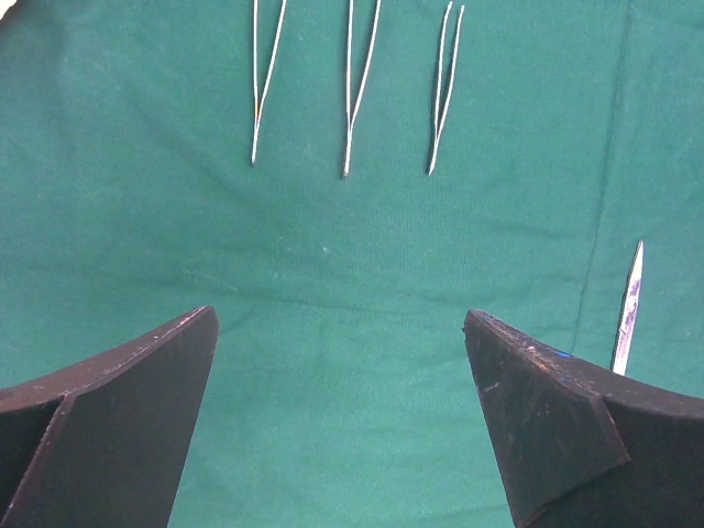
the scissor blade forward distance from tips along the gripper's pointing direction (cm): 9.1
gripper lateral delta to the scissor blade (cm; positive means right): +20.4
